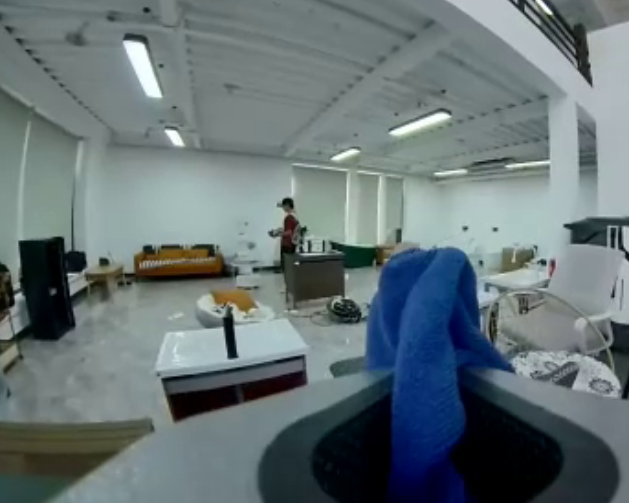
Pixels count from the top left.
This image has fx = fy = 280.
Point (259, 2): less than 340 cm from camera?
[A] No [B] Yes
[B]

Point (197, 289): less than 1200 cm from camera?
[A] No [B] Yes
[B]

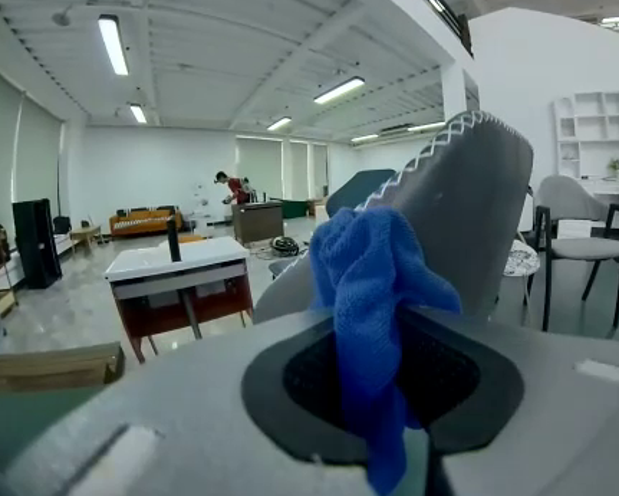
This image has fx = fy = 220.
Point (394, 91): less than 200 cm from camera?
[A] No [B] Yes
[A]

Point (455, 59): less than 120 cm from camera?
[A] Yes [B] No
[B]

